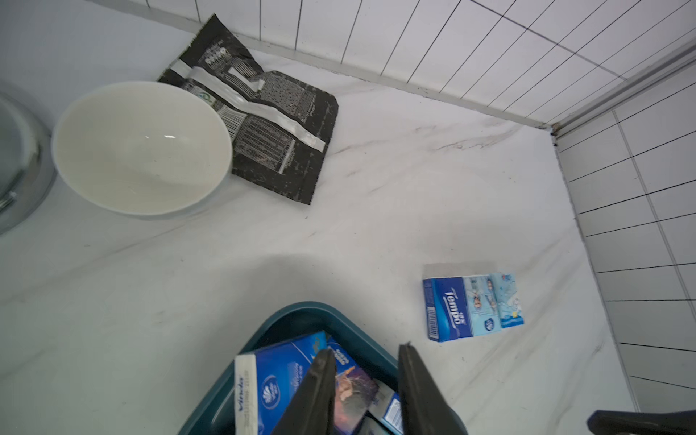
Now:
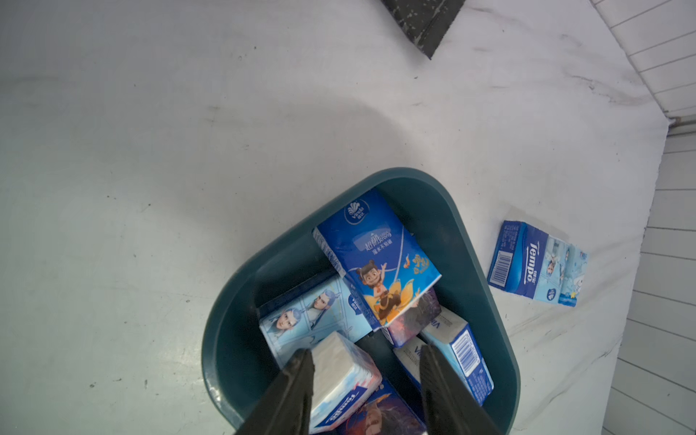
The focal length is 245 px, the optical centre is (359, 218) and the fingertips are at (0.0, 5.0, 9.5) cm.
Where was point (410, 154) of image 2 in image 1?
[318, 270]
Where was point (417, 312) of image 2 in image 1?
[354, 399]
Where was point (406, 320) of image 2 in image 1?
[347, 410]
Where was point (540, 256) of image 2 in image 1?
[460, 298]
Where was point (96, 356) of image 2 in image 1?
out of view
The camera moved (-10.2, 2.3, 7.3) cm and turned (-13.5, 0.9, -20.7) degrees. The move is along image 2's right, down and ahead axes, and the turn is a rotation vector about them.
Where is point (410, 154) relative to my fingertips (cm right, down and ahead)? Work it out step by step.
Same point in image 1: (318, 270)
Lens distortion: small
Without the rotation = (318, 270) rotated by (13.5, -0.9, 20.7) degrees = (309, 195)
Disparity in x = 309 - 410 = -101 px
Pixels from centre = 309 - 359 = -50 px
Depth = (focal length * move right - pixels from centre * move ahead) / disparity = (245 * (-10.2) - (-50) * 7.3) / (-101) = (-2499 - (-365)) / (-101) = -2134 / (-101) = 21.1 cm
Right of the camera ≈ 4.4 cm
Down from the camera ≈ -5.2 cm
Offset = (right, down, depth) - fingertips = (4.4, -5.2, 21.1) - (0.0, 5.0, 9.5) = (4.4, -10.2, 11.6) cm
Would the fingertips close on that exact spot? no
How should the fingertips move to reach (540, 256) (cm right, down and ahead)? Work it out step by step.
Same point in image 1: (460, 298)
Lens distortion: small
Without the rotation = (460, 298) rotated by (13.5, -0.9, 20.7) degrees = (427, 266)
Disparity in x = 427 - 540 = -113 px
Pixels from centre = 427 - 359 = 68 px
Depth = (focal length * move right - pixels from centre * move ahead) / disparity = (245 * (-10.2) - 68 * 7.3) / (-113) = (-2499 - 496.4) / (-113) = -2995.4 / (-113) = 26.5 cm
Right of the camera ≈ 19.5 cm
Down from the camera ≈ 3.8 cm
Offset = (right, down, depth) - fingertips = (19.5, 3.8, 26.5) - (0.0, 5.0, 9.5) = (19.5, -1.2, 17.0) cm
Would the fingertips close on that exact spot? no
